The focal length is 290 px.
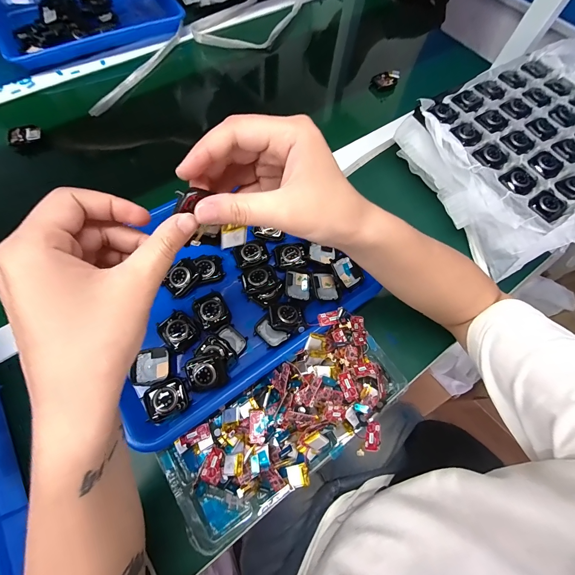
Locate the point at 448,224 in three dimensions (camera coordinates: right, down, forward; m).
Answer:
(0.237, -0.093, 0.422)

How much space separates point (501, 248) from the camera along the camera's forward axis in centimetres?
38.8

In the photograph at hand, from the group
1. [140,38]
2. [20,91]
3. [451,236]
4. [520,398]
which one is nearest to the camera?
[520,398]

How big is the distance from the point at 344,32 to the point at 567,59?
1.798 feet

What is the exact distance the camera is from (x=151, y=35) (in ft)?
1.84

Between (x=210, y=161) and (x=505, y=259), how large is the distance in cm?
40.3

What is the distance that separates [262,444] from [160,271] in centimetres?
21.0

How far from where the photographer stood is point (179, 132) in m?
0.94

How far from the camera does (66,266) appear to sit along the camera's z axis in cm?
13.3

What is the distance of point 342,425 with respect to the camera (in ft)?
1.02

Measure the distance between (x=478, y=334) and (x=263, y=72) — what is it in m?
1.87

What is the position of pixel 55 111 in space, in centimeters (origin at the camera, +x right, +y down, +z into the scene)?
(-59.1, -44.9, 73.2)

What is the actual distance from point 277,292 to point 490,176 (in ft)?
1.05

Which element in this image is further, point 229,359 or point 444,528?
point 229,359

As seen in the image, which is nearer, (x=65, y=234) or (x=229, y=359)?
(x=65, y=234)

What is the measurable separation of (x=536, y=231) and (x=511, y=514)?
1.056ft

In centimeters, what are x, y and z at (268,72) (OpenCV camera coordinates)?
(-10.7, -120.8, 161.4)

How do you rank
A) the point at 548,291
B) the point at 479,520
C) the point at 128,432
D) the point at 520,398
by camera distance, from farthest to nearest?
the point at 548,291 > the point at 128,432 > the point at 520,398 > the point at 479,520

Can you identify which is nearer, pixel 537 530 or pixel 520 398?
pixel 537 530

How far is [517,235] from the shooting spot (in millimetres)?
374

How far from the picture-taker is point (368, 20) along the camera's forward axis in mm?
1044

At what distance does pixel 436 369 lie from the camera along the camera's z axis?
2.416 ft

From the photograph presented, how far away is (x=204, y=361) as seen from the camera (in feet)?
0.97
